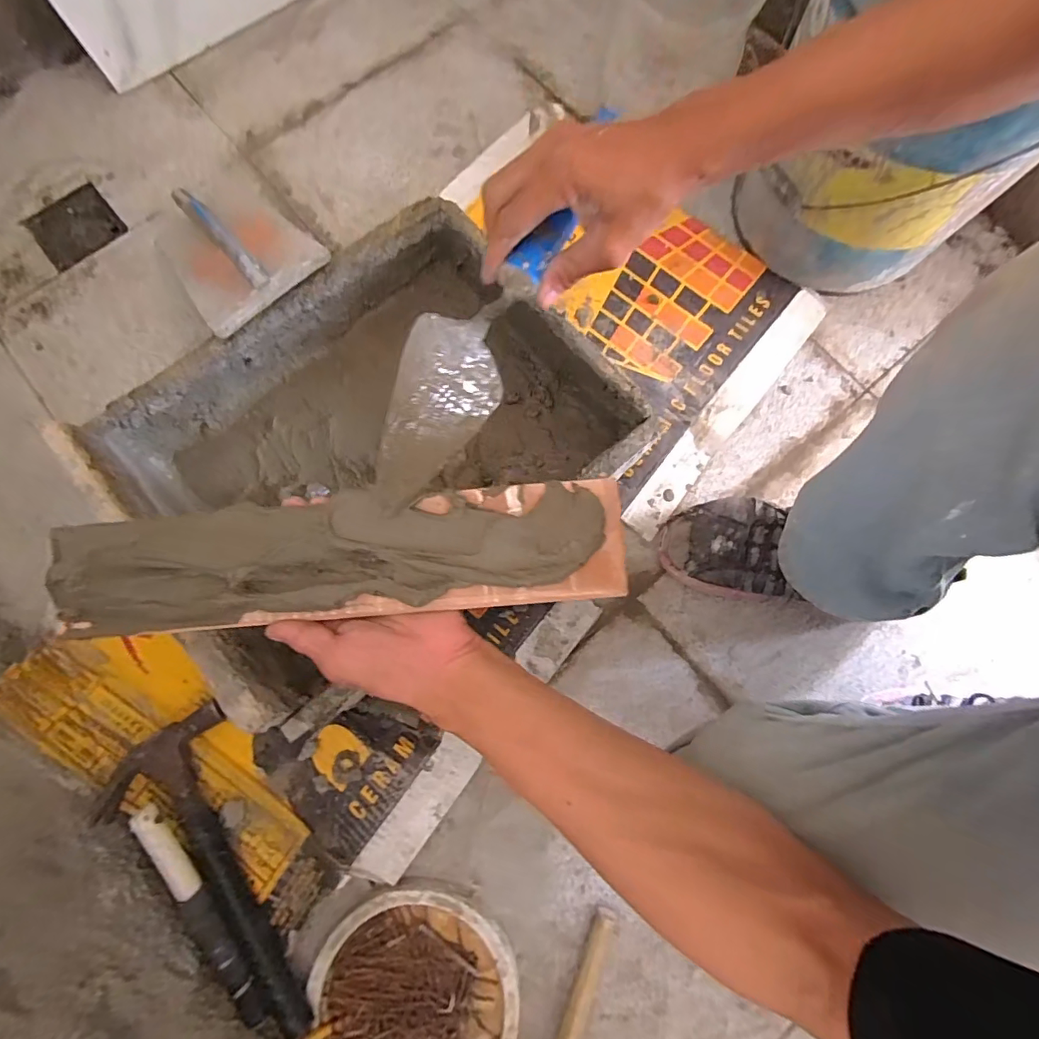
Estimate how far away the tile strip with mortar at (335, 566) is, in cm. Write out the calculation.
Edges: (46, 582), (621, 535)
True size ≈ 39.1 cm
Size in the image = √((621 − 46)² + (582 − 535)²) = 577 px
Focal length ≈ 500 px
Depth = focal length × true size ÷ size in the image = 500 × 39.1 ÷ 577 = 33.9 cm
